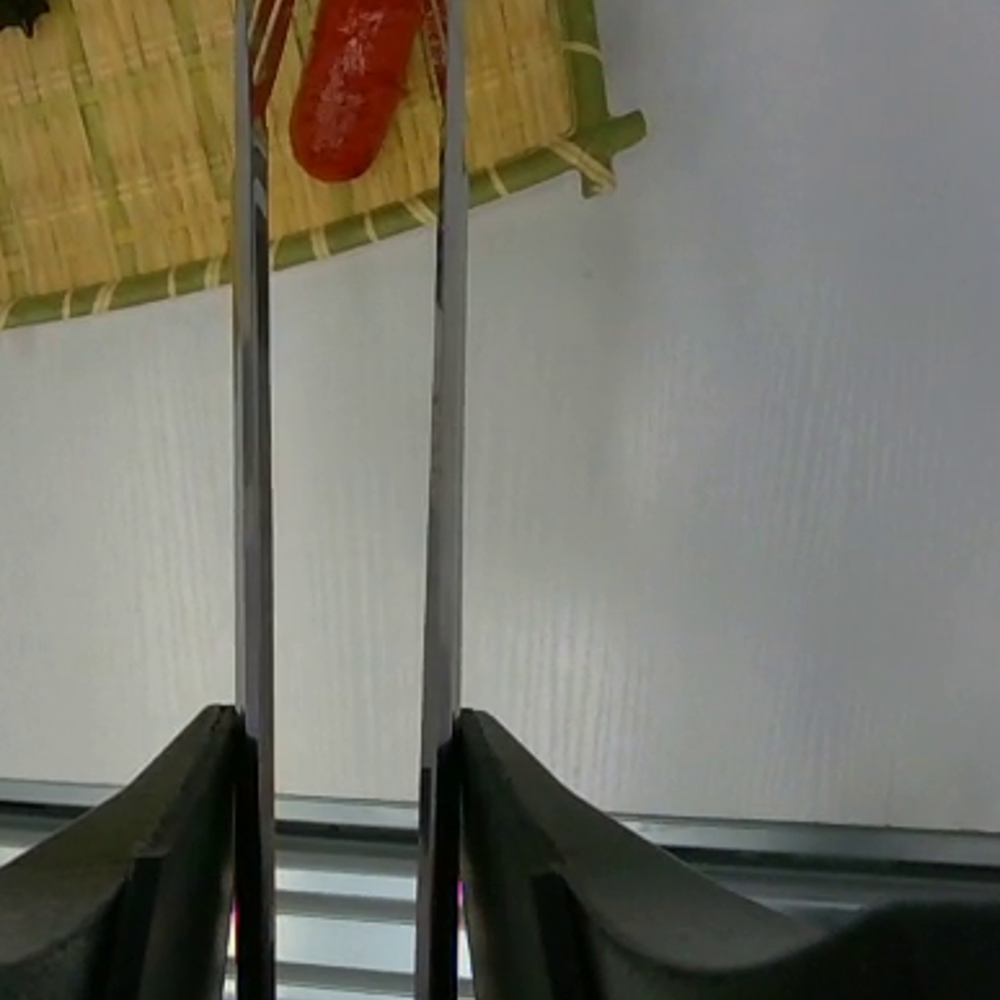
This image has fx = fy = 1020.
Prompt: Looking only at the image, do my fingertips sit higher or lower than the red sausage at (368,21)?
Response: lower

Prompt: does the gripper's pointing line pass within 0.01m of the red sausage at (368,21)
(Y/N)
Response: N

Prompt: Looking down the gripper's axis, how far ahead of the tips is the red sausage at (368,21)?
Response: 198mm

